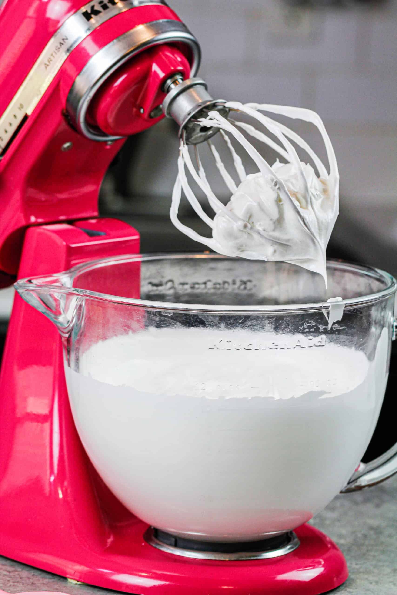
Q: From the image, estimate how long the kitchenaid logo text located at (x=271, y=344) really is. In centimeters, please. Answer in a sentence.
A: It's 7.5 cm long.
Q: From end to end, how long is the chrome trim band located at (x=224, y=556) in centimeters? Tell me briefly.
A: Best guess, 10.4 cm.
